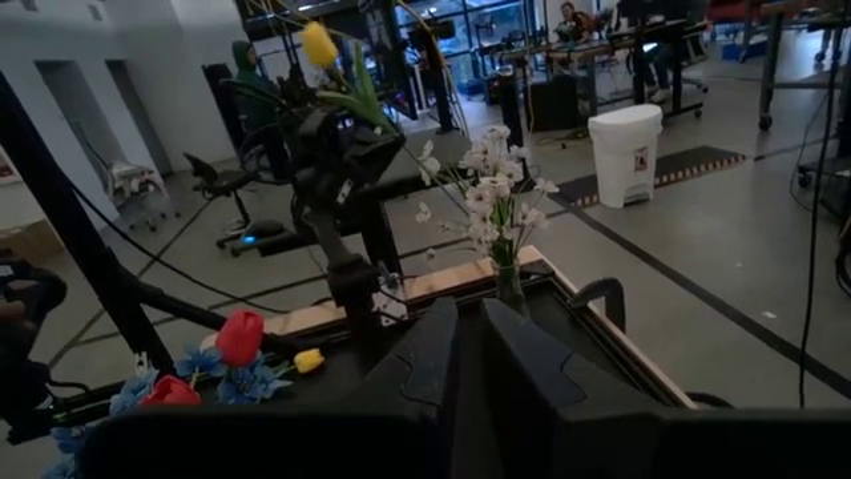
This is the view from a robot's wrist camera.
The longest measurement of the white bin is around 2.1 feet.
